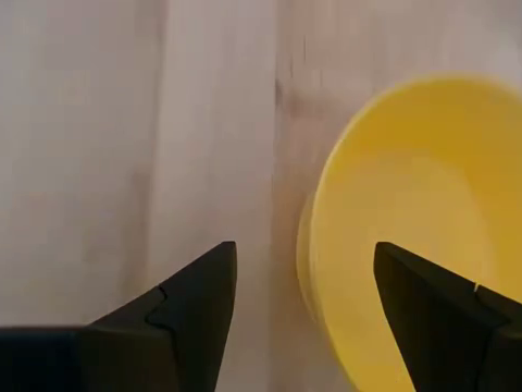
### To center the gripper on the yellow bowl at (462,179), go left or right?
Right

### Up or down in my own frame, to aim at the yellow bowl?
Up

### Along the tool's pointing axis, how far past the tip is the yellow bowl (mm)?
49 mm

